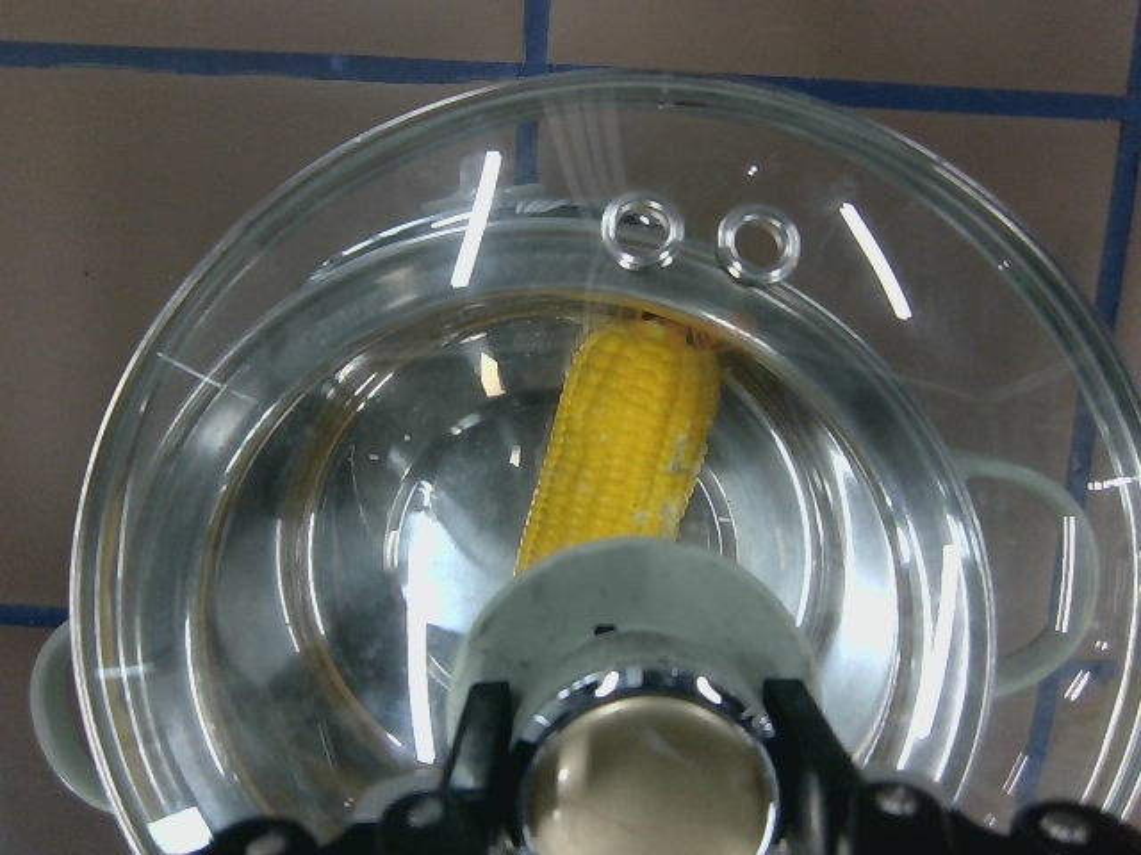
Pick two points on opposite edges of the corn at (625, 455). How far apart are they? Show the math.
True size ≈ 5.1 cm
Edge pixels: (549, 434), (698, 476)
Size in the image = √((698 - 549)² + (476 - 434)²) = 155 px
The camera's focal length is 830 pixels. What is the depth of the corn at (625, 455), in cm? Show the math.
Distance from the camera = focal length × true size / size in the image = 830 × 5.1 / 155 = 27.3 cm
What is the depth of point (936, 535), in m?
0.224
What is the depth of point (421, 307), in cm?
21.2
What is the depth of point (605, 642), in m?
0.138
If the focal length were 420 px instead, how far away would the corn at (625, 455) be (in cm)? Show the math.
Distance from the camera = focal length × true size / size in the image = 420 × 5.1 / 155 = 13.8 cm
